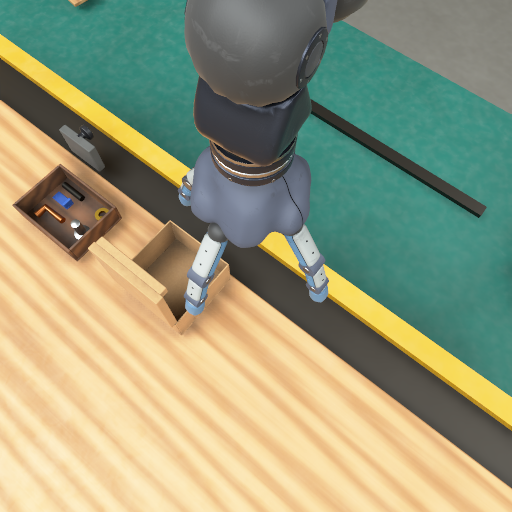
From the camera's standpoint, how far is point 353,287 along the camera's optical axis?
0.97 m

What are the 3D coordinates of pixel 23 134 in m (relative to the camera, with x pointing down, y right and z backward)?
(-0.304, -0.581, -1.100)

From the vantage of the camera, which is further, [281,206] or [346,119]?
[346,119]

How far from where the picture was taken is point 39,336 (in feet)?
2.98

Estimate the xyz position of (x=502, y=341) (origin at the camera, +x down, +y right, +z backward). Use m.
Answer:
(0.338, 0.974, -1.738)

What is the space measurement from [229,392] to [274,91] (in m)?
0.75

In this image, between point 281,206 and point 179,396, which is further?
point 179,396

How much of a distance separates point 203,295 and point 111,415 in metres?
0.58

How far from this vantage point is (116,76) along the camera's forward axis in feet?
7.26

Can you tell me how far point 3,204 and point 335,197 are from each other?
134.7 cm

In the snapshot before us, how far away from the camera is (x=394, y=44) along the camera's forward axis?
2348 millimetres

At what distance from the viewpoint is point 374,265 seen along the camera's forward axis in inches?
72.87

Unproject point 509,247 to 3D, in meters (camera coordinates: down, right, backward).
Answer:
(-0.037, 1.093, -1.897)

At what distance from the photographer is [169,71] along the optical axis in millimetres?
2235

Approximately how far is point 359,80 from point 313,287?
82.67 inches

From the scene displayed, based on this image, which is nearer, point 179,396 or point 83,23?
point 179,396

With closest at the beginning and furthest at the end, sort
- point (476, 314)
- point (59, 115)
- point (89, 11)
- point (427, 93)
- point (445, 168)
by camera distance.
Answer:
point (59, 115) < point (476, 314) < point (445, 168) < point (427, 93) < point (89, 11)

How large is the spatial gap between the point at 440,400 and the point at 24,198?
38.94 inches

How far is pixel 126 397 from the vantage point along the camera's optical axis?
0.87 metres

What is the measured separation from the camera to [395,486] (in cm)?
81.6

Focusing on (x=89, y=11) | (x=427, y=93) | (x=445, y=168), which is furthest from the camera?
(x=89, y=11)

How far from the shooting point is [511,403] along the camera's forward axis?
2.892 ft

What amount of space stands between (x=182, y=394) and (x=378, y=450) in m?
0.39
